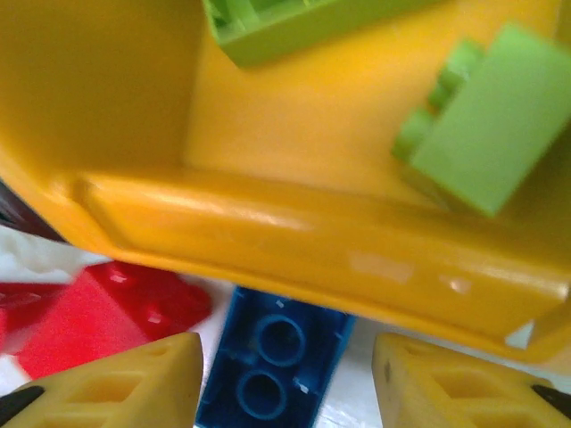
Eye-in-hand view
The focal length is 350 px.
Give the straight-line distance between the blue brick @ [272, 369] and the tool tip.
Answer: 0.6 cm
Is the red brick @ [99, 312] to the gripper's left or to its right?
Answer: left
